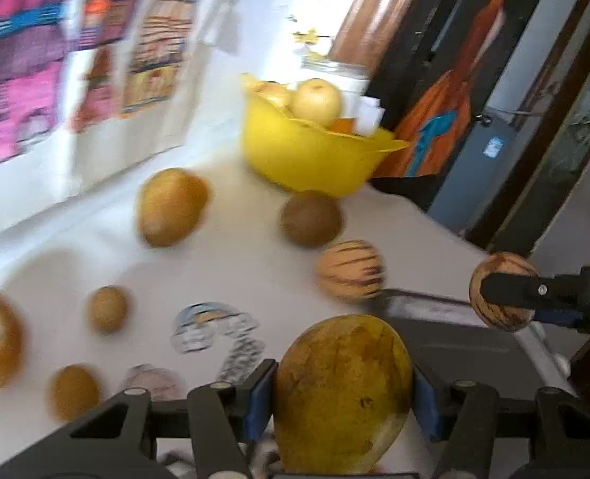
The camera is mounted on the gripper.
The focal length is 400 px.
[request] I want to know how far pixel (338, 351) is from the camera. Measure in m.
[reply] about 0.109 m
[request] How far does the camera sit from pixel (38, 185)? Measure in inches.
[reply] about 7.9 in
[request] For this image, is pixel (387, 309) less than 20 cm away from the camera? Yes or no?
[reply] no
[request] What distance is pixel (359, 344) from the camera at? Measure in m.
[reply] about 0.110 m
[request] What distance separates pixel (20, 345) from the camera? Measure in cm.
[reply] about 14.7 cm
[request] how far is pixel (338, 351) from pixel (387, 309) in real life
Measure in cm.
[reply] about 21.9 cm
